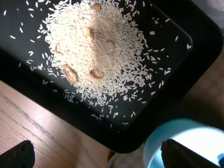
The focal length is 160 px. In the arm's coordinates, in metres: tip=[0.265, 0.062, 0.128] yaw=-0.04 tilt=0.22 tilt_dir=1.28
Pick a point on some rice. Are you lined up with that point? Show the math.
Rice: pixel (93, 45)
Spot straight below the gripper: (91, 92)
Offset right in the image ≈ 0.003 m
Offset up in the image ≈ 0.062 m
Image right, in the arm's axes = (cos(yaw), sin(yaw)) = (cos(-0.04), sin(-0.04)) = (0.999, -0.040)
Image up, in the arm's axes = (-sin(yaw), cos(yaw)) = (0.040, 0.999)
Move = offset right × image right + offset up × image up = 0.003 × (0.999, -0.040) + 0.062 × (0.040, 0.999) = (0.005, 0.062) m
Goal = tip + move = (0.265, 0.062) + (0.005, 0.062) = (0.270, 0.124) m
Length of the move = √(0.005² + 0.062²) = 0.062 m
Lined up (within 0.02 m)? 0.062 ≥ 0.02, so no
